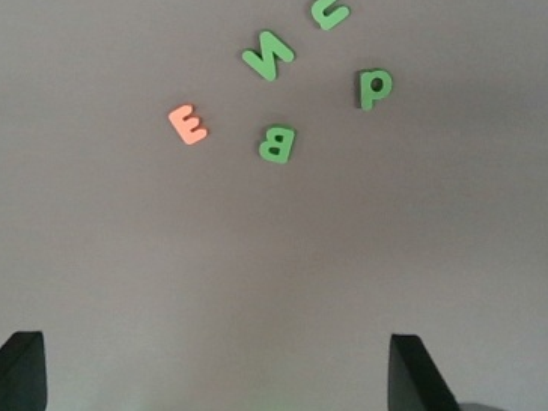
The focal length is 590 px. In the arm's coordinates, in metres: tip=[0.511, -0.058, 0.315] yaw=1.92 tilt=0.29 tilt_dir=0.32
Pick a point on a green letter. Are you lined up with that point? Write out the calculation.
Green letter: at (273, 48)
Spot straight below the gripper: (242, 71)
Gap right in the image ≈ 0.025 m
Gap up in the image ≈ 0.020 m
Image right, in the arm's axes = (cos(yaw), sin(yaw)) = (cos(1.92), sin(1.92)) = (-0.342, 0.940)
Image up, in the arm's axes = (-sin(yaw), cos(yaw)) = (-0.940, -0.342)
Move = gap right · image right + gap up · image up = 0.025 · (-0.342, 0.940) + 0.020 · (-0.940, -0.342) = (-0.027, 0.017) m
Target = tip + move = (0.511, -0.058) + (-0.027, 0.017) = (0.484, -0.041) m
Length of the move = √((-0.027)² + 0.017²) = 0.032 m
Lined up (within 0.02 m)? 0.032 ≥ 0.02, so no
